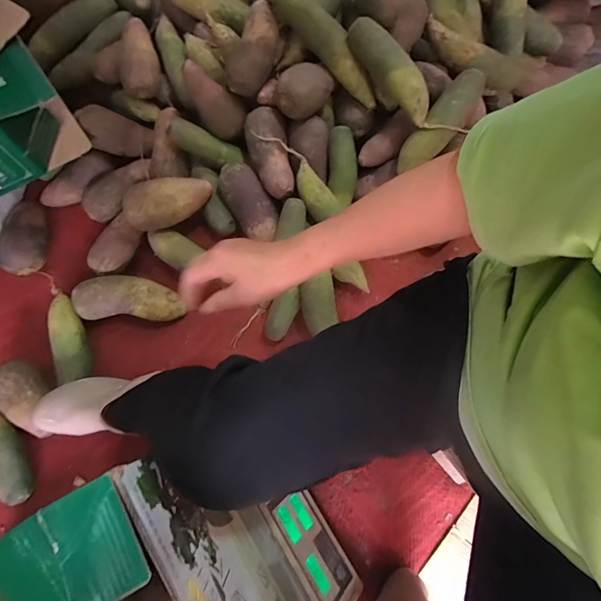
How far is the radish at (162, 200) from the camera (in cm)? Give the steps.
Edge pixels: (122, 212), (212, 192)
Real size ≈ 16.6 cm
Apparent size = √((212 − 122)² + (212 − 192)²) = 92 px
Focal length ≈ 380 px
Distance = focal length × real size / apparent size = 380 × 16.6 / 92 = 68.6 cm
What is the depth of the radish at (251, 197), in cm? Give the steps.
Edge pixels: (225, 164), (271, 240)
Real size ≈ 17.0 cm
Apparent size = √((271 − 225)² + (240 − 164)²) = 89 px
Distance = focal length × real size / apparent size = 380 × 17.0 / 89 = 72.6 cm
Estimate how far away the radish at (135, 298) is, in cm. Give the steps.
Edge pixels: (71, 300), (184, 303)
Real size ≈ 20.8 cm
Apparent size = √((184 − 71)² + (303 − 300)²) = 113 px
Distance = focal length × real size / apparent size = 380 × 20.8 / 113 = 69.9 cm
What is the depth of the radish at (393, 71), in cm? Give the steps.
Edge pixels: (350, 26), (428, 112)
Real size ≈ 18.7 cm
Apparent size = √((428 − 350)² + (112 − 26)²) = 116 px
Distance = focal length × real size / apparent size = 380 × 18.7 / 116 = 61.3 cm
